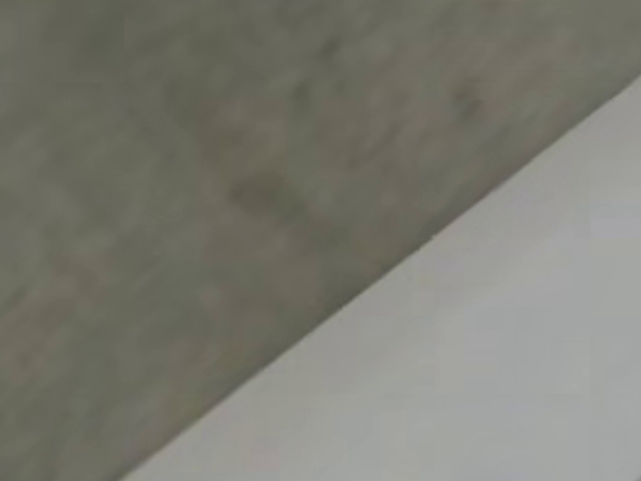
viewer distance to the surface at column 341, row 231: 0.737 metres
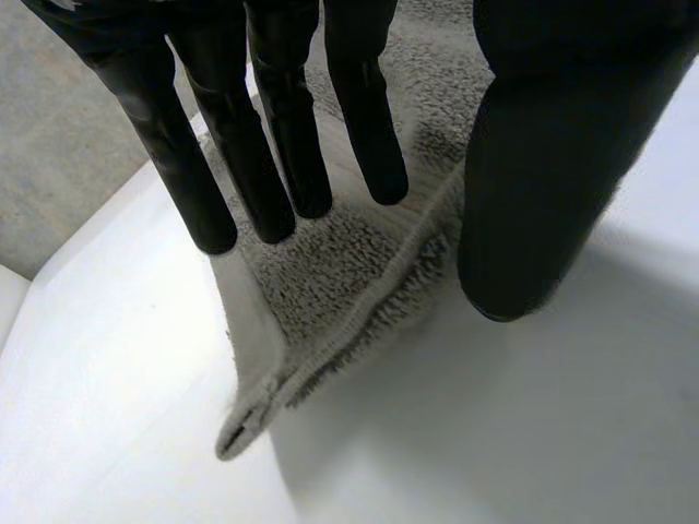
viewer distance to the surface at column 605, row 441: 0.088 metres
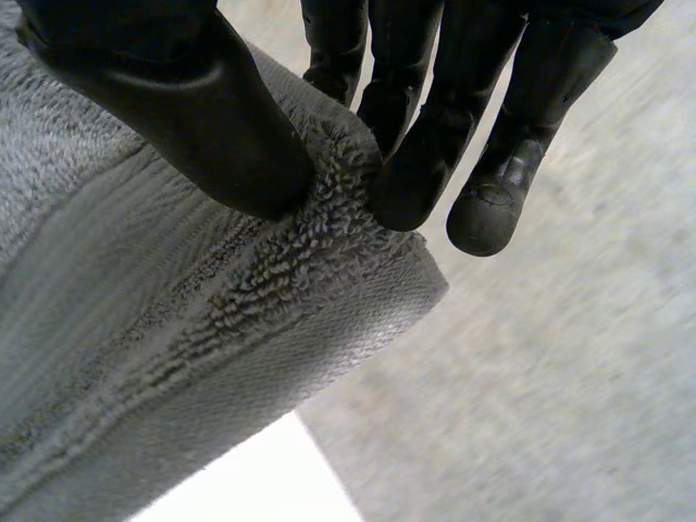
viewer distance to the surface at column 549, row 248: 0.628 metres
